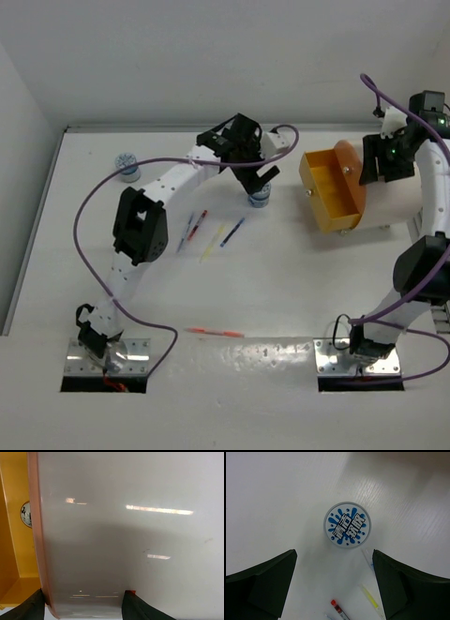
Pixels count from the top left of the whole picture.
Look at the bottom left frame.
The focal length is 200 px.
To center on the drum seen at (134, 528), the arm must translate right.
